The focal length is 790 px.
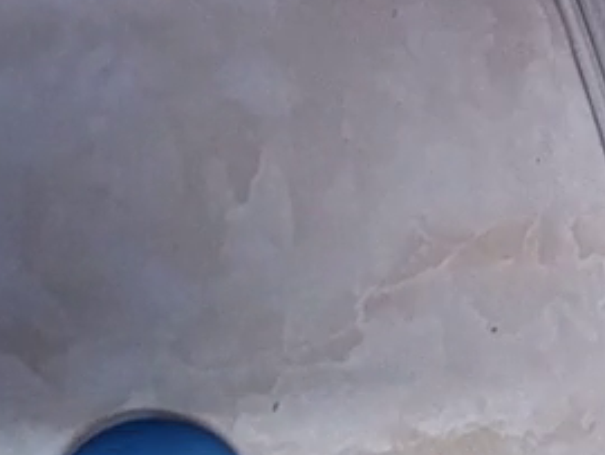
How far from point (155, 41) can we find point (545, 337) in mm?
123

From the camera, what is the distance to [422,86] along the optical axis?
19.2cm

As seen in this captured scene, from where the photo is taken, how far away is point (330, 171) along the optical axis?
0.18 metres

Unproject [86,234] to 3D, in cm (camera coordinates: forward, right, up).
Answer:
(16.6, -4.6, -0.1)

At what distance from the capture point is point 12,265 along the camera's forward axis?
0.16 m

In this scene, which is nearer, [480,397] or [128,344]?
[128,344]

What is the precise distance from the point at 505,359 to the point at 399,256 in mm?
40

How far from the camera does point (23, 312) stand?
0.531 feet

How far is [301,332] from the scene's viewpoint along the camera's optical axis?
0.594ft

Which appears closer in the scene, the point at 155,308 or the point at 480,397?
the point at 155,308

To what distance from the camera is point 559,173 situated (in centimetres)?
20.4

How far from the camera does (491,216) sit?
0.20m

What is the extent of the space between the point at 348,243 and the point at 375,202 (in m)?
0.01

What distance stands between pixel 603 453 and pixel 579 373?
2.6 cm

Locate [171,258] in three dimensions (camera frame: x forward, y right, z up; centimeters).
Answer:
(17.2, -2.9, -0.7)

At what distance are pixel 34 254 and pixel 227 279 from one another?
4.3 centimetres

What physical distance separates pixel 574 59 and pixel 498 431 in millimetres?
101

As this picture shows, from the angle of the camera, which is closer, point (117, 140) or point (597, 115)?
point (117, 140)

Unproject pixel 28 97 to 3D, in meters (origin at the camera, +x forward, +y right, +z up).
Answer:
(0.163, -0.059, 0.029)

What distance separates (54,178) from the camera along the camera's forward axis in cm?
16.5

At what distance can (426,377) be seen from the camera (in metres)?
0.19
